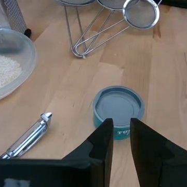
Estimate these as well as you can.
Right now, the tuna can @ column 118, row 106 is 10.9cm from the gripper tips.
